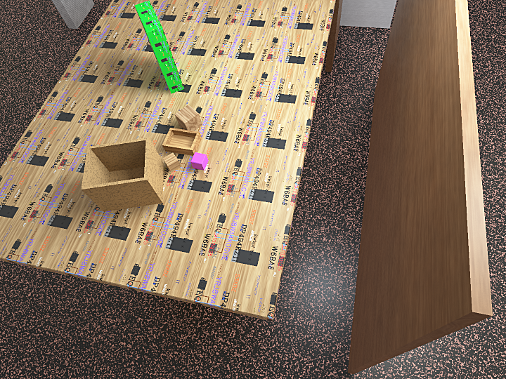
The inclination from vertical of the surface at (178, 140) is 90 degrees.
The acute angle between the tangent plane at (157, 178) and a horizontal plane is 90 degrees.
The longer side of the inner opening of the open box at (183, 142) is 75 millimetres.
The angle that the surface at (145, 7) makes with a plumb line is 90 degrees.
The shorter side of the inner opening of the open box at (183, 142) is 49 millimetres.
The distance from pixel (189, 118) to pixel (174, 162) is 138 millimetres.
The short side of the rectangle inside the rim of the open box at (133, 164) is 110 millimetres.
